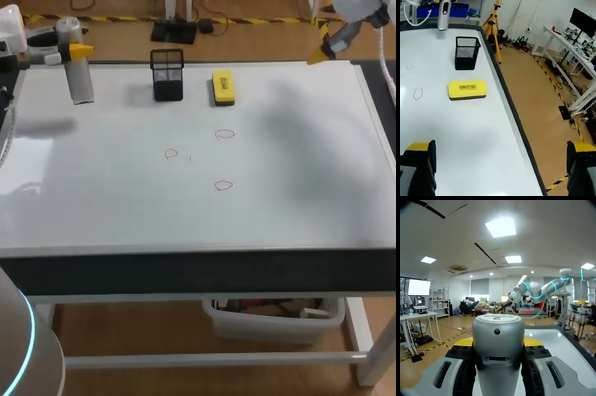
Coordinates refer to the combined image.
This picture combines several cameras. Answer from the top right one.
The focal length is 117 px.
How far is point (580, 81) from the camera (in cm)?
264.0
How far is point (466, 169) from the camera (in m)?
0.202
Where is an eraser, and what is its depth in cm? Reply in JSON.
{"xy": [467, 90], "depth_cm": 31.0}
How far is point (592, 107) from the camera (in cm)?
188.4
